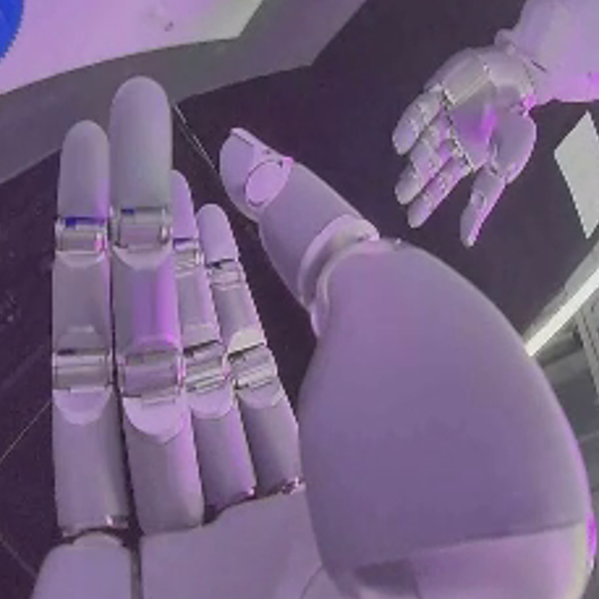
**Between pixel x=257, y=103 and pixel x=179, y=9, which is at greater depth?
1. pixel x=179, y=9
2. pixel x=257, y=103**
2. pixel x=257, y=103

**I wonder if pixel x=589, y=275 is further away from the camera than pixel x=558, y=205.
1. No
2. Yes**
2. Yes

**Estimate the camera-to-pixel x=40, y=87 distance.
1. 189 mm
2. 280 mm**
1. 189 mm

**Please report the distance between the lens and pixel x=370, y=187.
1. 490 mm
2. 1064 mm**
2. 1064 mm

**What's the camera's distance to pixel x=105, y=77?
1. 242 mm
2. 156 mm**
1. 242 mm

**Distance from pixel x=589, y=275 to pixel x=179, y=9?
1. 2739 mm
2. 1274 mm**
1. 2739 mm

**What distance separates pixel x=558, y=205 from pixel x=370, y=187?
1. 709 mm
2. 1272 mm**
1. 709 mm

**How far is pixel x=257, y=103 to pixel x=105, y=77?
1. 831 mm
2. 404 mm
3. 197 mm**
1. 831 mm

